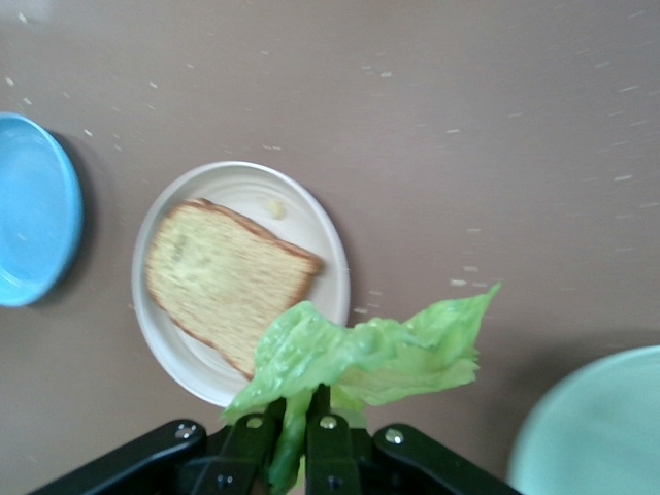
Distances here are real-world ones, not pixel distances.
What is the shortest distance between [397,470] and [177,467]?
5.6 cm

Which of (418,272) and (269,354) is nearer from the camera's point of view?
(269,354)

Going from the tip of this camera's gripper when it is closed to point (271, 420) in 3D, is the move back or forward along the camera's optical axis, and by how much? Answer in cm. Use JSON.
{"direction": "back", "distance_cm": 4.5}

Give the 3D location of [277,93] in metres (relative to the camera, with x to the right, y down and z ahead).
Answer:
(-0.046, -0.130, 0.332)

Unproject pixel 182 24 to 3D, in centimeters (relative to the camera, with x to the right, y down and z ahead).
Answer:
(-13.9, -20.8, 36.5)

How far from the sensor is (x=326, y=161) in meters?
0.32

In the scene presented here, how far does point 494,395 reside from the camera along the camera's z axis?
0.27 meters

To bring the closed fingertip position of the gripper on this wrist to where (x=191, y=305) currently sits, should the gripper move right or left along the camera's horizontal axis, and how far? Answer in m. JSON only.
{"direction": "left", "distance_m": 0.109}

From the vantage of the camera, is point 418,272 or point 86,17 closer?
point 418,272

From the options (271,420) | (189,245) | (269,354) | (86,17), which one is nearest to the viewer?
(271,420)

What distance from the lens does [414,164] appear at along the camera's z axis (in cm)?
29.3

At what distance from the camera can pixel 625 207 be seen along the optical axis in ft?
0.81

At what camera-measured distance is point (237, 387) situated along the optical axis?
1.076ft

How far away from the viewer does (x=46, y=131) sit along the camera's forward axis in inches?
15.87

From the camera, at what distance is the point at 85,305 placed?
415 millimetres

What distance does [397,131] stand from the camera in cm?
29.7

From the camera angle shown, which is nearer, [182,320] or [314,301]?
[314,301]

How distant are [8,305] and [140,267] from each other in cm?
18.8

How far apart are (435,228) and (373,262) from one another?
0.05 metres

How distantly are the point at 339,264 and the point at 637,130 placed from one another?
0.21 metres

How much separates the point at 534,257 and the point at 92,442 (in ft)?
1.51

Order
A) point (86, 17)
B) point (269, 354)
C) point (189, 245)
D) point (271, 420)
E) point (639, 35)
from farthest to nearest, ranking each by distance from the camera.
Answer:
point (86, 17) → point (189, 245) → point (639, 35) → point (269, 354) → point (271, 420)

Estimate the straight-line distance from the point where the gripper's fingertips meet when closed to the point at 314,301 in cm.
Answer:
15.1

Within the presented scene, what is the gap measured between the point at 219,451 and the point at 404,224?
0.22 meters

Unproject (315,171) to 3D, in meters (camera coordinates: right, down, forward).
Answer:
(-0.014, -0.062, 0.321)

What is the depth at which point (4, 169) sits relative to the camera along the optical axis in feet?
1.46

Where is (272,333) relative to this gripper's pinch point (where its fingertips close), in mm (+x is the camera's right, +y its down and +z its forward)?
(-13, -26, -5)
